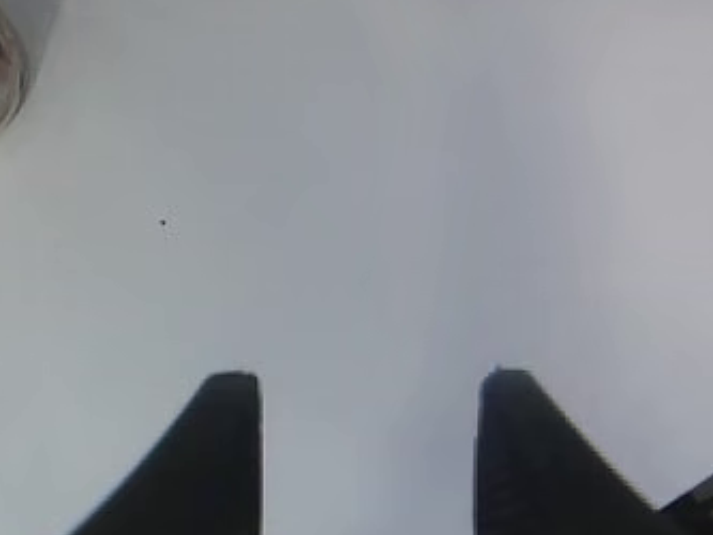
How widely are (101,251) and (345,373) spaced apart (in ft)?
0.336

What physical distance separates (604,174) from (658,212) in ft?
0.090

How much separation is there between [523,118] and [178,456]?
13.26 inches

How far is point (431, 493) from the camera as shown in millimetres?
414

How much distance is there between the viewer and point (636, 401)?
429 mm

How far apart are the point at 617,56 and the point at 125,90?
0.644 feet

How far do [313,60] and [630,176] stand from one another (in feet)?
0.449

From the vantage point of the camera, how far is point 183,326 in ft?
1.292

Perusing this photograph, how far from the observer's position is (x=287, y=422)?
1.321 feet

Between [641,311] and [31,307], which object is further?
[641,311]

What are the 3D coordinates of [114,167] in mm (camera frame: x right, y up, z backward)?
(-89, 37, -387)

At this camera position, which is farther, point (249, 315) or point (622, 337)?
point (622, 337)

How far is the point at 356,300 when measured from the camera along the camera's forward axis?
40.6cm

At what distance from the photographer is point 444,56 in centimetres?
40.9

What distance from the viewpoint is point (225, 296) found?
396mm

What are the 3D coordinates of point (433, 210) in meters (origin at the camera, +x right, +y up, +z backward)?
(0.030, 0.022, -0.410)

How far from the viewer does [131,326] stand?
391mm

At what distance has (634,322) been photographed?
0.428 m

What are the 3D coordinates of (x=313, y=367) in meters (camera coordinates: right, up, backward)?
(-0.016, -0.037, -0.404)

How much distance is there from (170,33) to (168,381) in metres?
0.130
